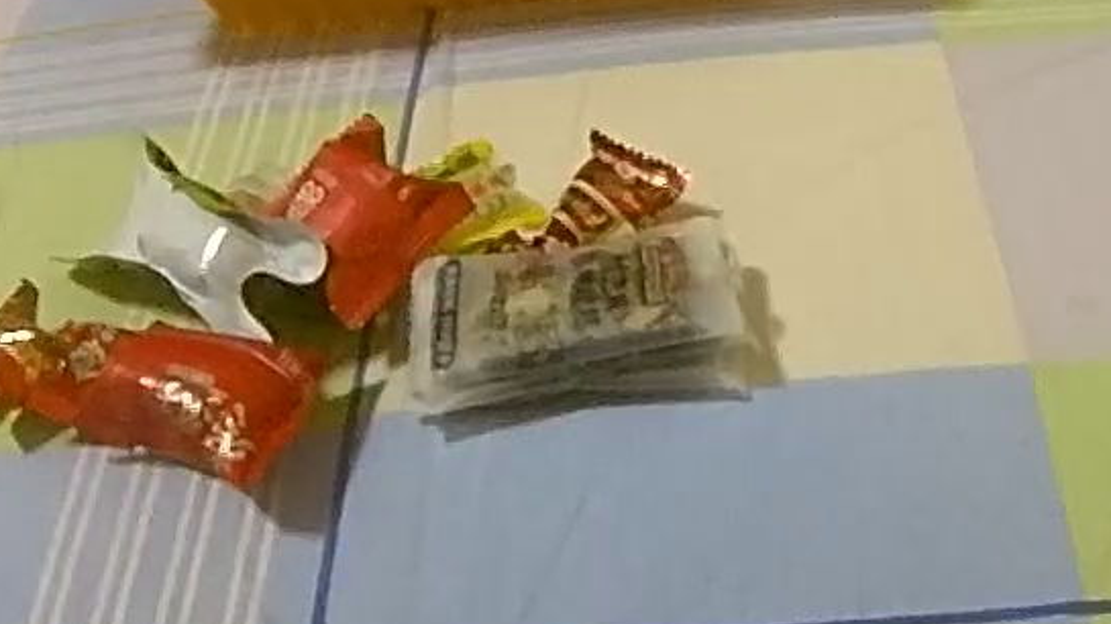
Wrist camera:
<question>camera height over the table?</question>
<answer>10.9 inches</answer>
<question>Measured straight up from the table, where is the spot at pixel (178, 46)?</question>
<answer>0.0 inches</answer>
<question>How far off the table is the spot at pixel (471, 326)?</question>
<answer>0.7 inches</answer>
